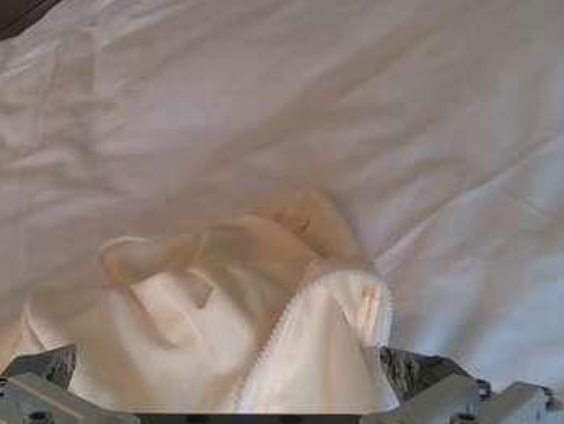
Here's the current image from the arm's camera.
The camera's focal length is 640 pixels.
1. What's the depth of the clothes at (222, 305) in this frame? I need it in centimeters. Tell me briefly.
It's about 34.8 cm away.
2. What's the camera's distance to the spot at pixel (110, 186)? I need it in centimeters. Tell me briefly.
Roughly 64.1 cm from the viewpoint.
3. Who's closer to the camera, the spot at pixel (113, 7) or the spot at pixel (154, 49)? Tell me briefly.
Closer: the spot at pixel (154, 49)
